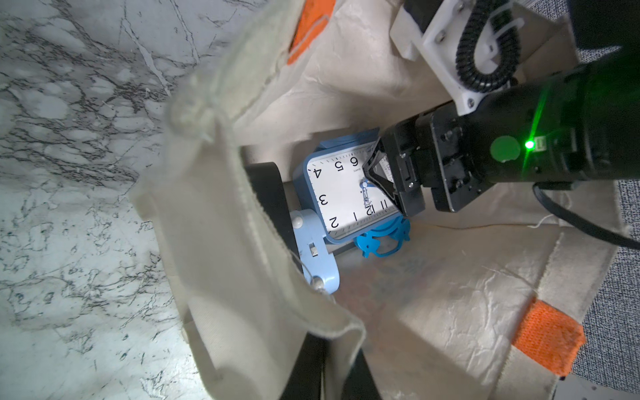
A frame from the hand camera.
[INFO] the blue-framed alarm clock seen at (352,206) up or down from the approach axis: Down.
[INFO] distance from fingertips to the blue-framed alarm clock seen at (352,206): 0.17 metres.
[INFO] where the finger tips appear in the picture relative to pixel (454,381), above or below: Above.
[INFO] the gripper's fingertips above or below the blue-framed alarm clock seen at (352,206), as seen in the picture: Below.
